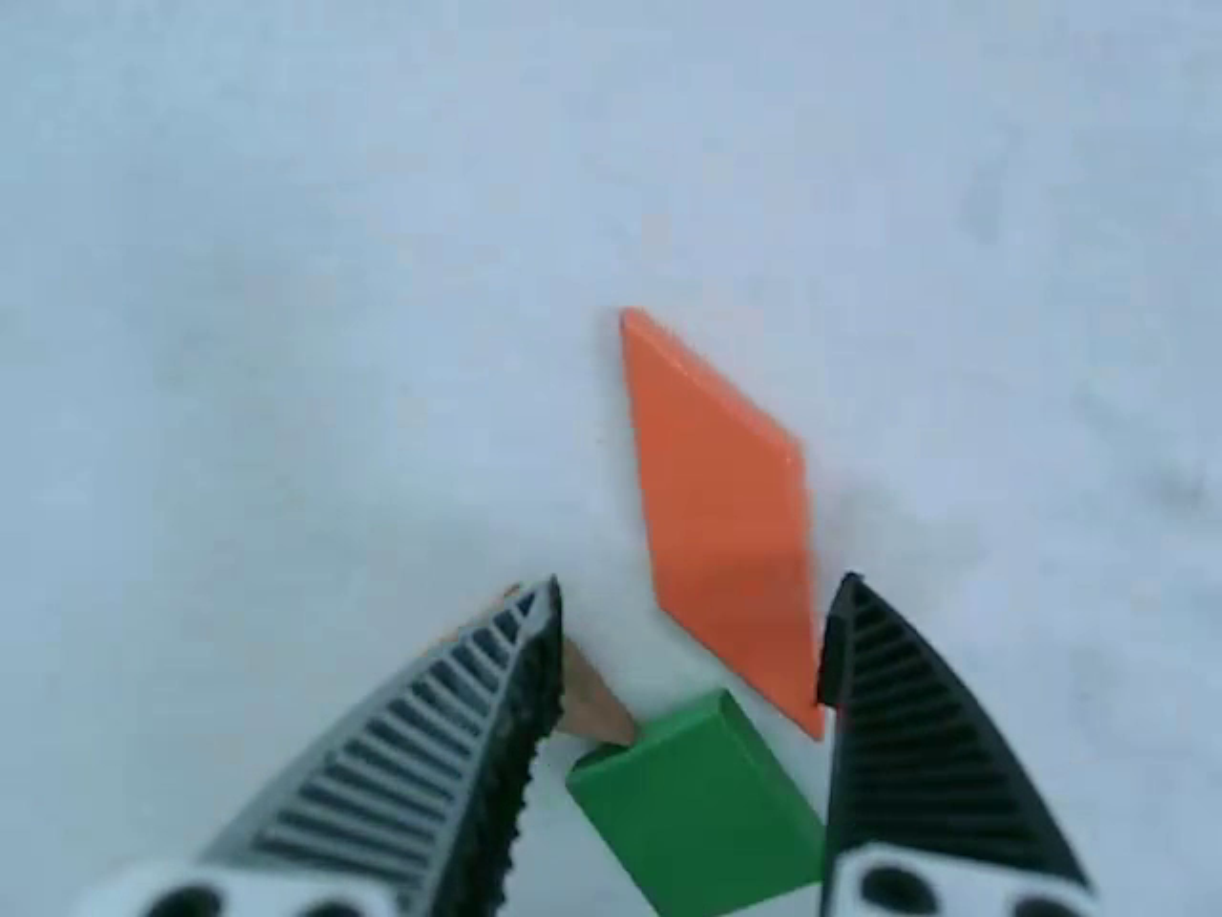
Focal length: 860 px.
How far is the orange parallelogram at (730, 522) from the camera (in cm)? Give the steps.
Physical size ≈ 2.5 cm
Edges: (648, 533), (807, 512)
Size in the image = √((807 - 648)² + (533 - 512)²) = 160 px
Distance = focal length × physical size / size in the image = 860 × 2.5 / 160 = 13.4 cm
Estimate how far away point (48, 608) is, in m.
0.193
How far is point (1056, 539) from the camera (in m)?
0.128
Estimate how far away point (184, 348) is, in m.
0.165
